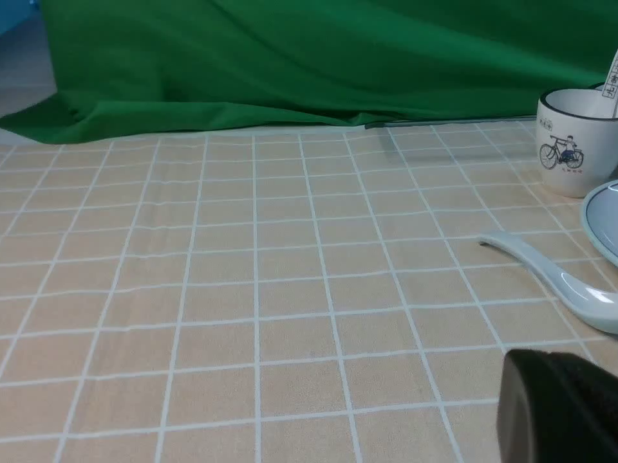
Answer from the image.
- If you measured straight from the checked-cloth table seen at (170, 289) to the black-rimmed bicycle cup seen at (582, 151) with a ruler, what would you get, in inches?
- 12.8 in
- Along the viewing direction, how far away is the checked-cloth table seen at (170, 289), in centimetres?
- 38.8 cm
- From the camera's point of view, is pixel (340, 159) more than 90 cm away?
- nope
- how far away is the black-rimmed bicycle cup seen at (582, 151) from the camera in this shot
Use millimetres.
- 448 mm
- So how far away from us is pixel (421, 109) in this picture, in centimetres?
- 63.2 cm
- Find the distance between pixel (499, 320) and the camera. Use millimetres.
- 355 mm
